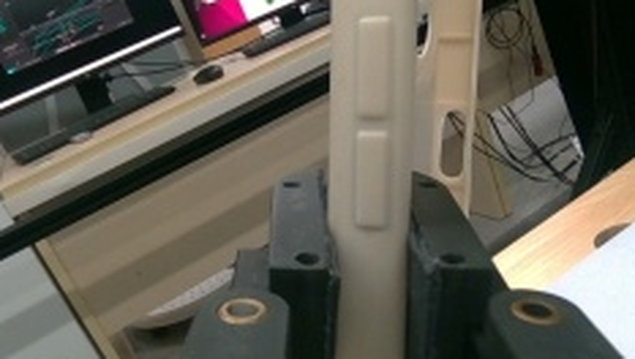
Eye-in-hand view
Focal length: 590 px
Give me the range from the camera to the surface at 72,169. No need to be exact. Looks like 1.2 m.
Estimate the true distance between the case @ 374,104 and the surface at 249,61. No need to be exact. ~1.5 m
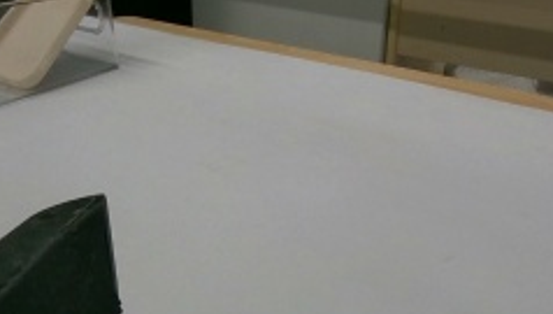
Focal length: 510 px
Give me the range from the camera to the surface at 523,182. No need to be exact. Looks like 0.3 m.
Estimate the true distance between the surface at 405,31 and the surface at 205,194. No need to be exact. ~1.4 m
